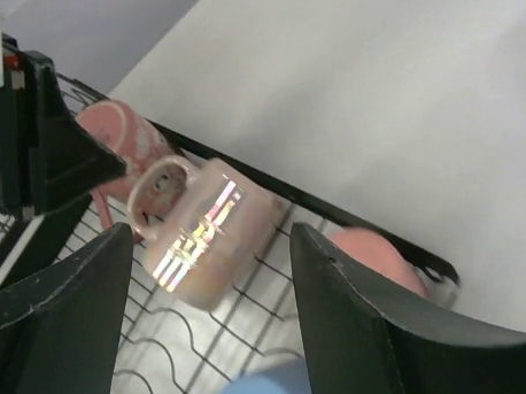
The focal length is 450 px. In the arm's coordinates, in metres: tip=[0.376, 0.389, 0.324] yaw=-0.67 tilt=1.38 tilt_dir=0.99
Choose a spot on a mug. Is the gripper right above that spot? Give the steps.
Mug: pixel (225, 217)
Spot straight below the gripper: (352, 339)
Offset right in the picture: about -0.078 m
Offset up in the picture: about 0.090 m
Picture right, in the arm's axes = (cos(yaw), sin(yaw)) = (cos(-0.67), sin(-0.67)) = (0.784, -0.621)
Picture up, in the arm's axes = (-sin(yaw), cos(yaw)) = (0.621, 0.784)
Move = offset right * picture right + offset up * picture up = -0.078 * (0.784, -0.621) + 0.090 * (0.621, 0.784) = (-0.005, 0.119) m
New position = tip + move = (0.376, 0.389) + (-0.005, 0.119) = (0.371, 0.508) m
Distance to move = sqrt((-0.005)^2 + 0.119^2) = 0.119 m
Lined up (within 0.02 m)? 0.119 >= 0.02, so no
